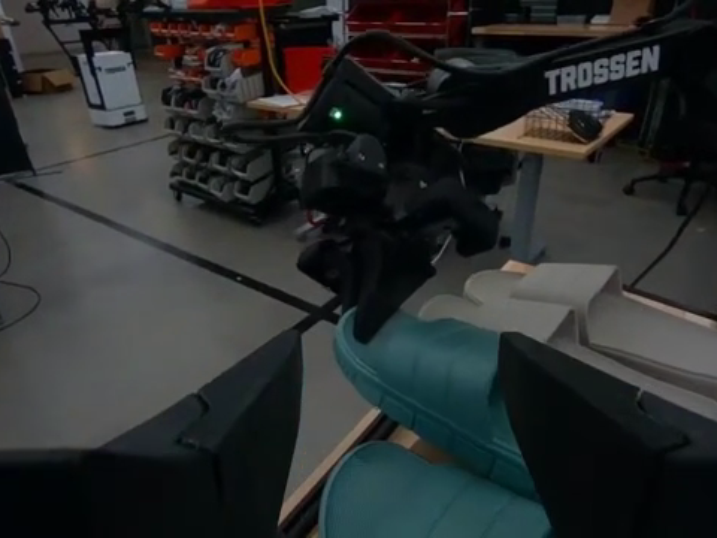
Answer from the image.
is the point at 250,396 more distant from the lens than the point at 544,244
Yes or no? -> No.
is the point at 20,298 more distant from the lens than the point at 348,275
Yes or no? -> Yes.
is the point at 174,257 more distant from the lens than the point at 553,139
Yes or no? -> Yes.
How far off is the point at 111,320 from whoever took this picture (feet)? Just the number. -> 7.2
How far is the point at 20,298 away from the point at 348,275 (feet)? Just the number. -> 8.5
